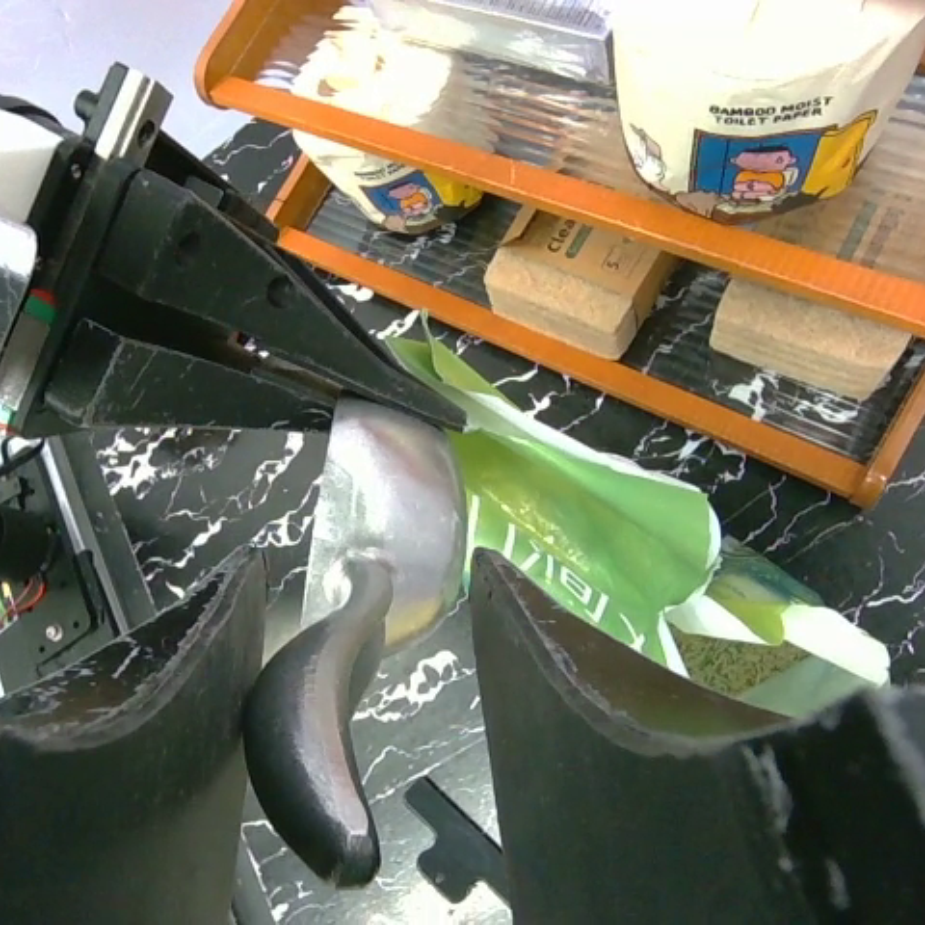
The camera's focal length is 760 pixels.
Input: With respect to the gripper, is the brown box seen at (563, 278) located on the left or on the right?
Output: right
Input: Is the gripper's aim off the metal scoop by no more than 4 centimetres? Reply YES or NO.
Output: YES
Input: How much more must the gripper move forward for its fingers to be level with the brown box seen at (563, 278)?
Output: 32.3 centimetres
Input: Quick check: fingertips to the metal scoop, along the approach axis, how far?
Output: 1.7 centimetres
